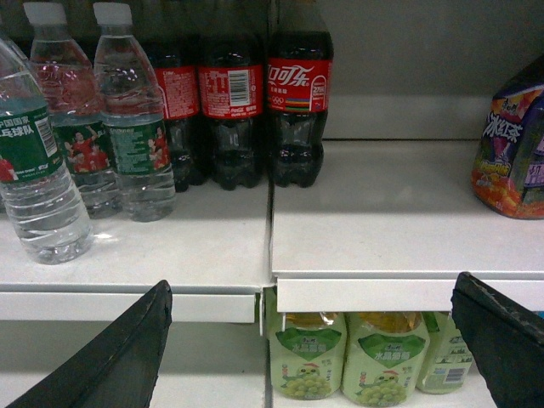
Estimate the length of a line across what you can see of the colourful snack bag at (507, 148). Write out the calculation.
Physical size ≈ 15.0 cm
Edges: (507, 83), (507, 216)
Apparent size = 216 - 83 = 133 px
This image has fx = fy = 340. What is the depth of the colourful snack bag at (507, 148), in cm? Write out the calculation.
Depth = focal length × physical size / apparent size = 340 × 15.0 / 133 = 38.3 cm
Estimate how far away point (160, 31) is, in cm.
38.2
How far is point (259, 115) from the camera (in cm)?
42.6
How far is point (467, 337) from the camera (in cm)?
9.6
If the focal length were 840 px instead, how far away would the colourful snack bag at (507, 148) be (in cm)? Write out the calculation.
Depth = focal length × physical size / apparent size = 840 × 15.0 / 133 = 94.7 cm
